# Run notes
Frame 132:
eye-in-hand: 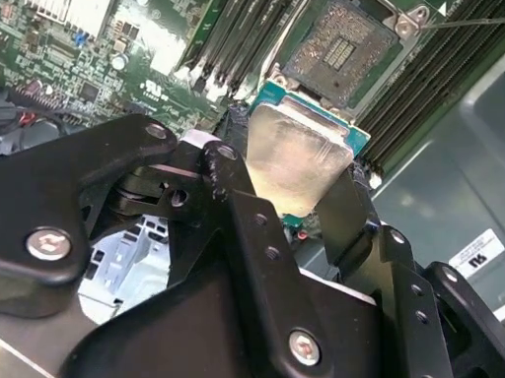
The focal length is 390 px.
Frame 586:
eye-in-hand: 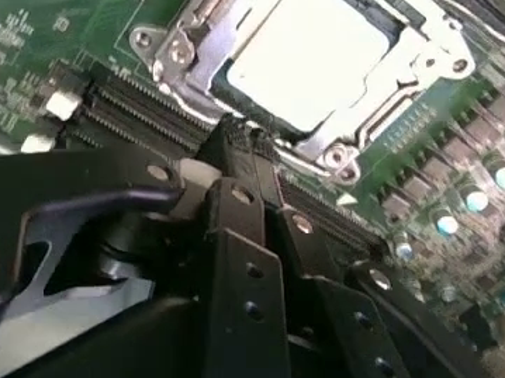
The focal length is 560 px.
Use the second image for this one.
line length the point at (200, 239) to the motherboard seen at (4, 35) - 12cm
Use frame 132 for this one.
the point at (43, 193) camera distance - 7cm
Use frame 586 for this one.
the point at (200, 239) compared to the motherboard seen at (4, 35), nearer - The point at (200, 239)
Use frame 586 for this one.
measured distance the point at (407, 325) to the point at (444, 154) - 12cm
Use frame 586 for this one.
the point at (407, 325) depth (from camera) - 11cm
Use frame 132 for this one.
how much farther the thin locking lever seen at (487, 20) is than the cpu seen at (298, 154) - 8cm
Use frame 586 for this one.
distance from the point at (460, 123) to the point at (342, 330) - 14cm
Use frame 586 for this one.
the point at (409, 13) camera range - 19cm
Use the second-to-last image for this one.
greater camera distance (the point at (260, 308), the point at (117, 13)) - The point at (117, 13)
